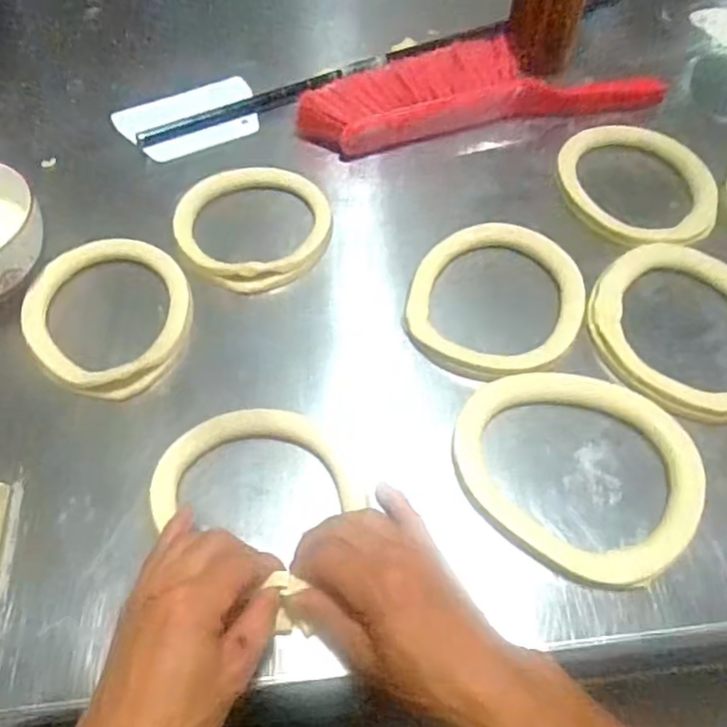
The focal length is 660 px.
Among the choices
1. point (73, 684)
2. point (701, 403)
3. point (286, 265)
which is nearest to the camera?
point (73, 684)

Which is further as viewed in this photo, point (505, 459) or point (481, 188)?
point (481, 188)

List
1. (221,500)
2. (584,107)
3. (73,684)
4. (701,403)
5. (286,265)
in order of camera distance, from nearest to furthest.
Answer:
(73,684), (221,500), (701,403), (286,265), (584,107)

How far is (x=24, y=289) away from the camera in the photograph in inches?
22.85

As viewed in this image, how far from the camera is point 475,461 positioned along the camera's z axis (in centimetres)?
49.4

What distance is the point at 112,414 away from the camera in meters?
0.515

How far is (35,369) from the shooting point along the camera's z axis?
53.6cm

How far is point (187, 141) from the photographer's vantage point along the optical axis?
736 millimetres

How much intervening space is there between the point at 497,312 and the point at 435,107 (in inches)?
10.60

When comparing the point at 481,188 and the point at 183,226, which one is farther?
the point at 481,188

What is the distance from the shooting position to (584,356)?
0.566m

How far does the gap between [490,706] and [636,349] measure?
1.089 ft

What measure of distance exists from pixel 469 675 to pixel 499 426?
0.665ft

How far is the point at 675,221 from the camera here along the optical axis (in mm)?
654

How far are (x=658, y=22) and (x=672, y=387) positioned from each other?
0.621m

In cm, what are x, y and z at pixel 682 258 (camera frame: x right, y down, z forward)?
(29.7, -9.8, 61.5)

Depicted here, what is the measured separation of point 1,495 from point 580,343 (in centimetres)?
46.9

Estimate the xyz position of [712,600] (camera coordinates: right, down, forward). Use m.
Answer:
(0.238, 0.162, 0.451)

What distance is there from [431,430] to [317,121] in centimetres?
37.3

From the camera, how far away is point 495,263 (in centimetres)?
60.8

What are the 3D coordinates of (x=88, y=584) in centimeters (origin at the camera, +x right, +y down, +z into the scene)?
(-18.3, 14.7, 43.8)

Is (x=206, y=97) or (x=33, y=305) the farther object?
(x=206, y=97)

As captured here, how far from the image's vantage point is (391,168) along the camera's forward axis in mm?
724
